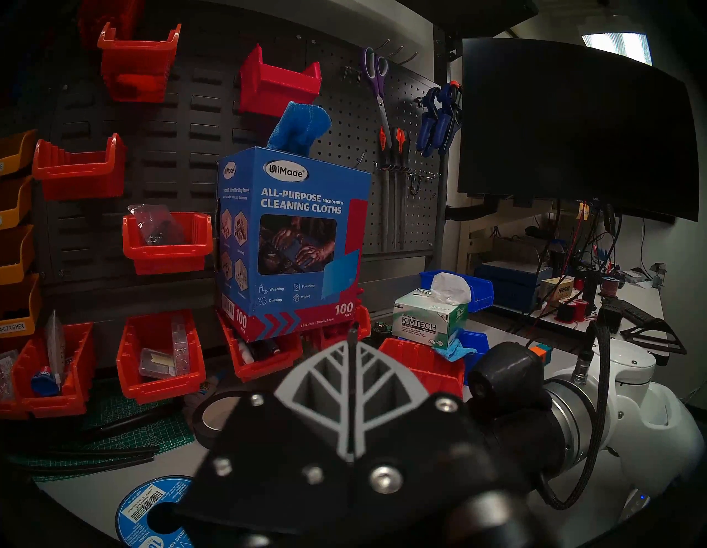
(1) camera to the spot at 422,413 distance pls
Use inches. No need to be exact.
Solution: about 3 inches
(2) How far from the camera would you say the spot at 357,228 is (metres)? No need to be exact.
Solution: about 0.41 metres
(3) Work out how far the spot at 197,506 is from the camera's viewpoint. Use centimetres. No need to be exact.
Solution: about 5 centimetres
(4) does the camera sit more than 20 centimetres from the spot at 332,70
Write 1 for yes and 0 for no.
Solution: 1
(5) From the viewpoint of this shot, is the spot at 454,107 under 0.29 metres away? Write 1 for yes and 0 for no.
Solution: 0
